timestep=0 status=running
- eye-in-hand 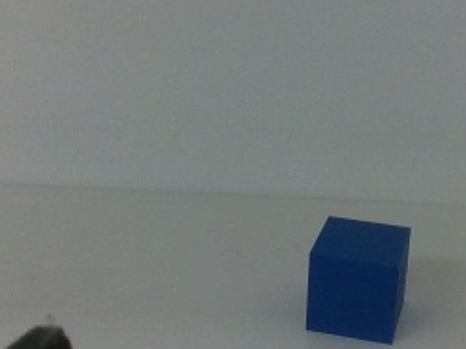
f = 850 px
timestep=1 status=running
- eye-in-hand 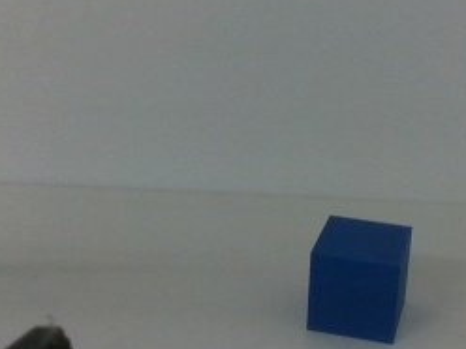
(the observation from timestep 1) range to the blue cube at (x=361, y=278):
0.461 metres.
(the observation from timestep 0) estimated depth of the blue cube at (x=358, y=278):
0.460 metres.
